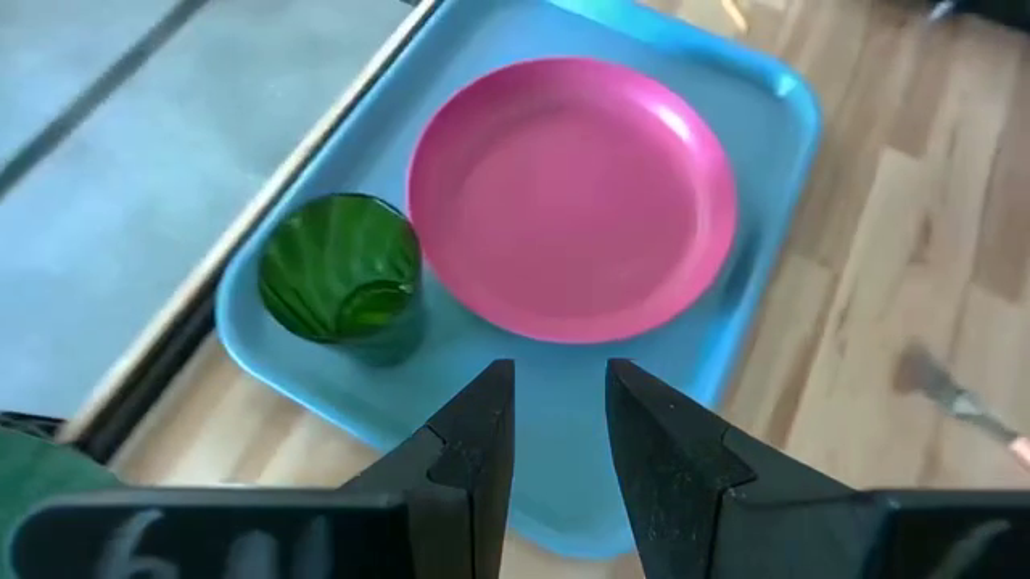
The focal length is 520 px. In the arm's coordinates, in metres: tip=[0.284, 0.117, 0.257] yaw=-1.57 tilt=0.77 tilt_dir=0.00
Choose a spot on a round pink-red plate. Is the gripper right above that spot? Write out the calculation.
Round pink-red plate: pixel (573, 195)
Where the gripper would land: (533, 482)
Error right in the image ≈ 0.034 m
Error up in the image ≈ 0.220 m
Image right, in the arm's axes = (cos(yaw), sin(yaw)) = (cos(-1.57), sin(-1.57)) = (0.001, -1.000)
Image up, in the arm's axes = (-sin(yaw), cos(yaw)) = (1.000, 0.001)
Move = error right · image right + error up · image up = 0.034 · (0.001, -1.000) + 0.220 · (1.000, 0.001) = (0.220, -0.034) m
New position = tip + move = (0.284, 0.117) + (0.220, -0.034) = (0.504, 0.083) m
Distance to move = √(0.220² + (-0.034)²) = 0.223 m
Lined up (within 0.02 m)? 0.223 ≥ 0.02, so no
